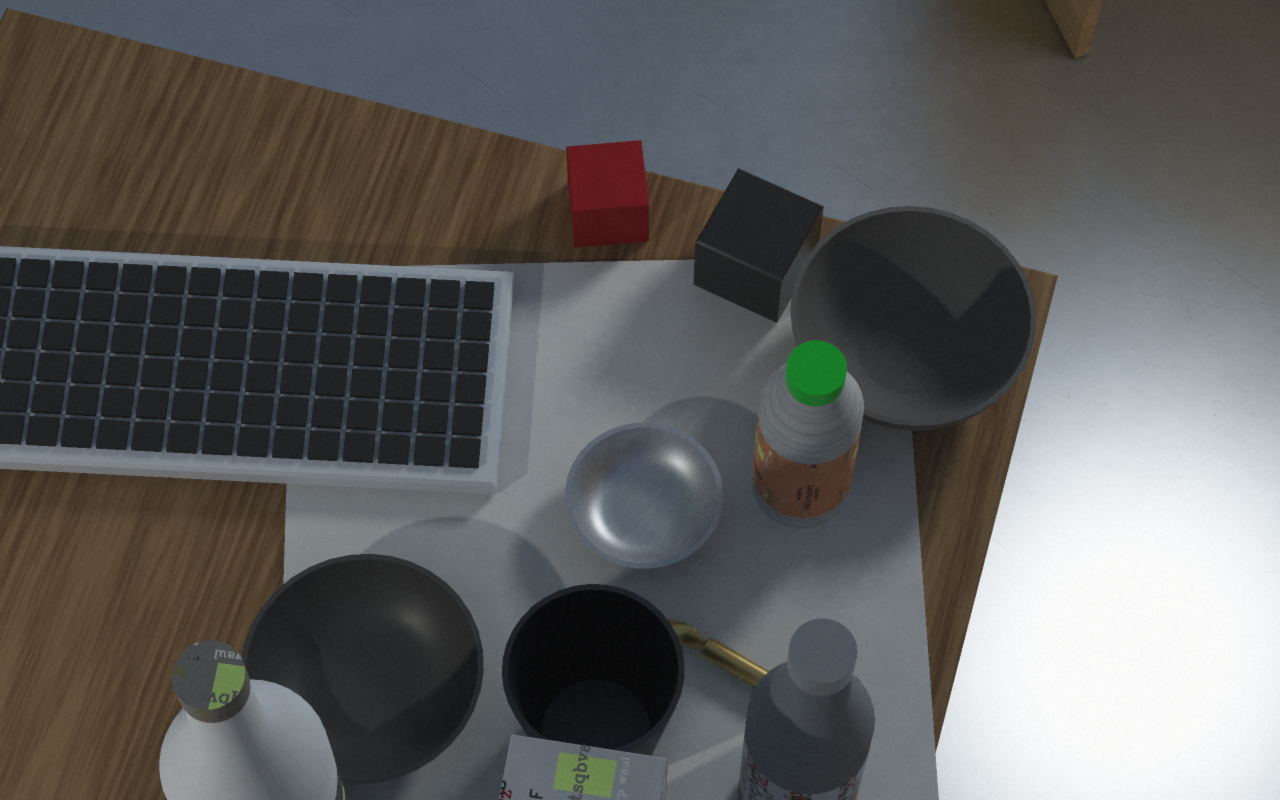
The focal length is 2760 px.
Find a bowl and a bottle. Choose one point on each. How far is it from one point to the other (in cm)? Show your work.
Bowl: pixel (372, 660), depth ≈ 144.4 cm
Bottle: pixel (808, 721), depth ≈ 124.7 cm
Difference across the image ≈ 21.6 cm
Depth difference = 144.4 - 124.7 = 19.7 cm
Total distance = sqrt(difference across the image^2 + depth difference^2) = sqrt(21.6^2 + 19.7^2) = 29.2 cm
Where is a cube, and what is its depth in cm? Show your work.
Position in the image: (608, 193)
Edges: (603, 143), (612, 244)
Size in pixels = sqrt((612 - 603)^2 + (244 - 143)^2) = 101 px
Actual size ≈ 5.8 cm
Depth = focal length * actual size / size in pixels = 2760 * 5.8 / 101 = 158.5 cm
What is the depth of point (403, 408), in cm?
149.1
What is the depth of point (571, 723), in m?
1.430
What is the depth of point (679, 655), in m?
1.344
